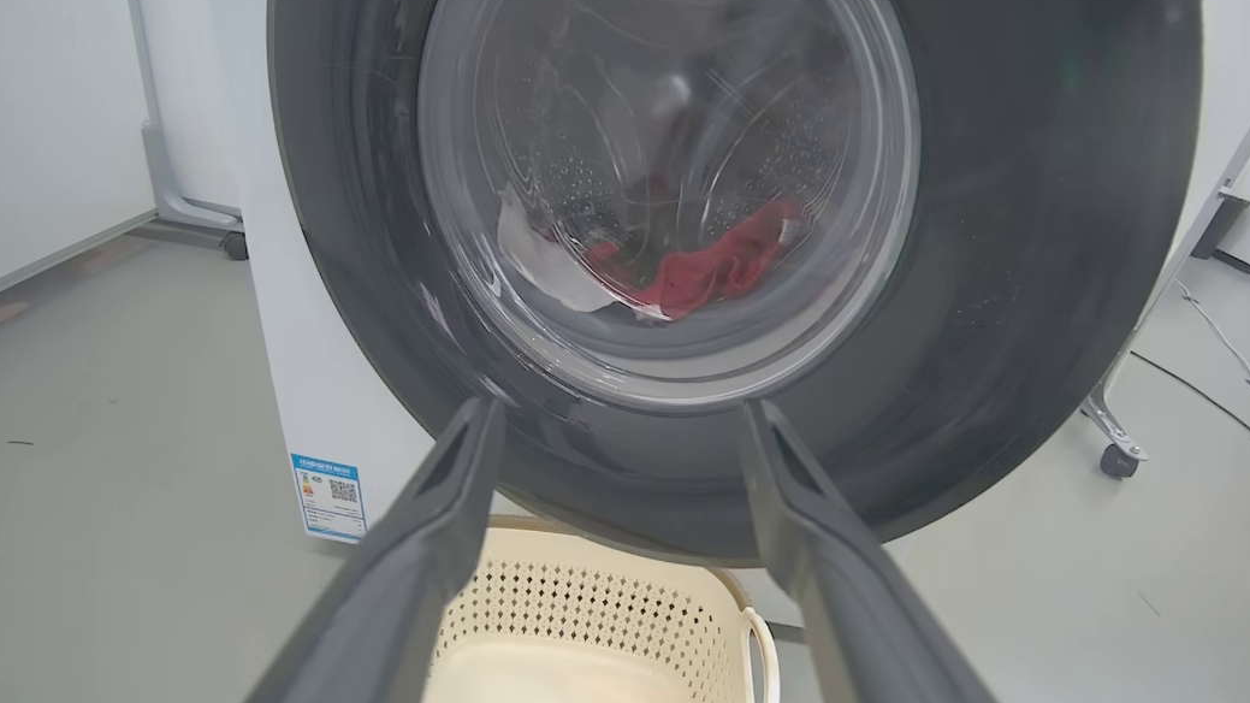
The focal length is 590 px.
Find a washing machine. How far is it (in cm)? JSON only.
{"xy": [692, 155], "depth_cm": 39.4}
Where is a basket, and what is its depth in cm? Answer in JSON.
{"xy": [590, 651], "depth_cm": 51.0}
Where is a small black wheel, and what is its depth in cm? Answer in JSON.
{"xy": [1119, 465], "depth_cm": 90.1}
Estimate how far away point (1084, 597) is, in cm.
70.8
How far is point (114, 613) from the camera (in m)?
0.444
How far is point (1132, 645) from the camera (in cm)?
65.2
